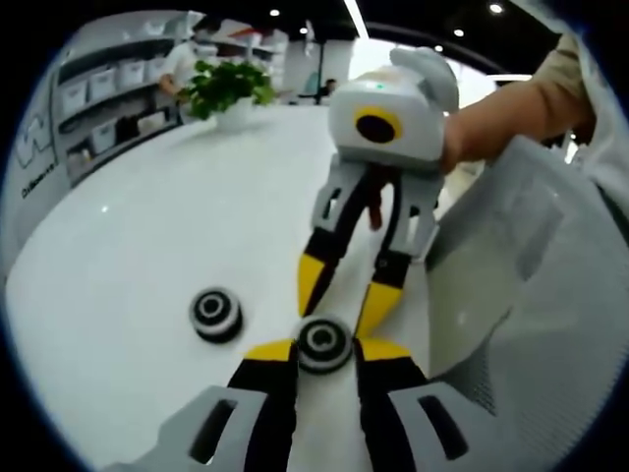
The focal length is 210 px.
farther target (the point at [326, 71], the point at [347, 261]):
The point at [326, 71]
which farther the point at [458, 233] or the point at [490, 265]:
The point at [458, 233]
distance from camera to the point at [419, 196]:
12.7 cm
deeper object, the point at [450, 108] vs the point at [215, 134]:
The point at [215, 134]
